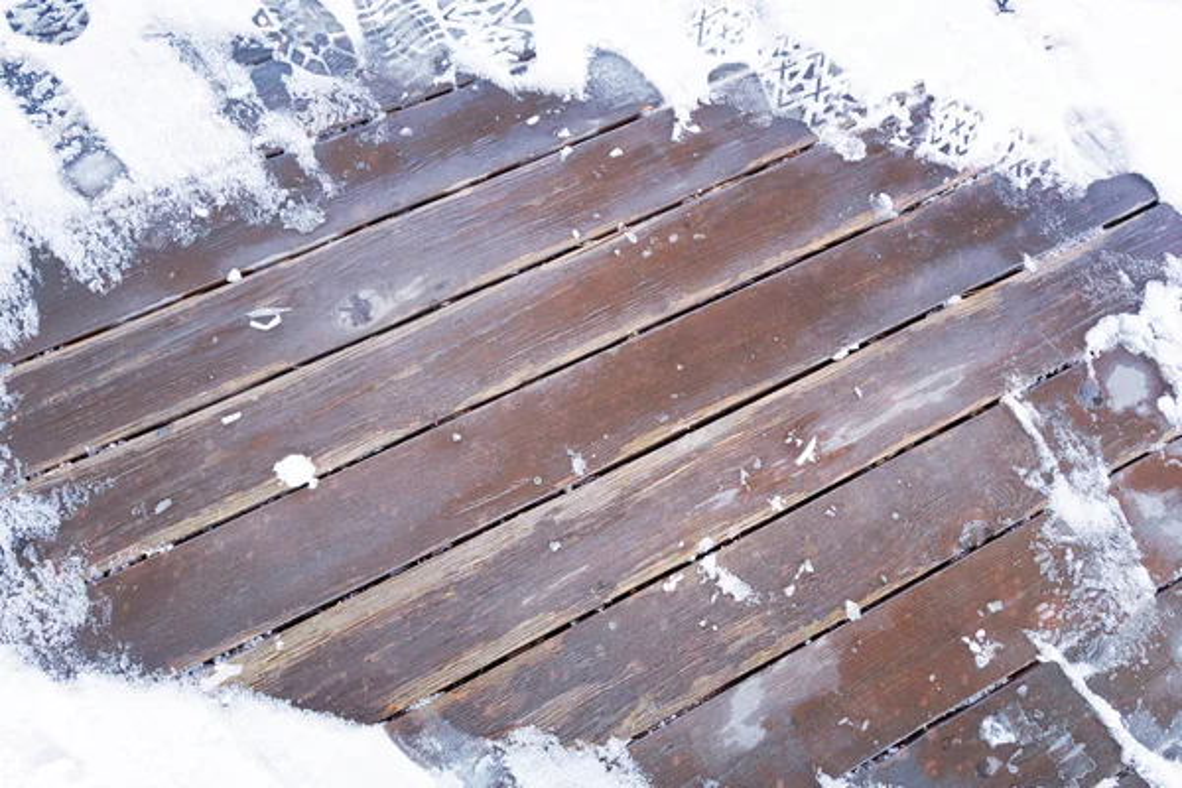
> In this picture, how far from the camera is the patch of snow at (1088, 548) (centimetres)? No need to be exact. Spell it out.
one hundred sixty-seven centimetres
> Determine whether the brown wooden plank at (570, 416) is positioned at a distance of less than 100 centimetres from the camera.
no
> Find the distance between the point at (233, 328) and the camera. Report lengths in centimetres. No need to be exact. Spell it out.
one hundred sixty-five centimetres
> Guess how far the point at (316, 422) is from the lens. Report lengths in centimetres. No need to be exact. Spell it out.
one hundred sixty-three centimetres
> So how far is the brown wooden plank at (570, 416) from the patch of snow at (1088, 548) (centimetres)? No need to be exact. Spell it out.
sixty-six centimetres
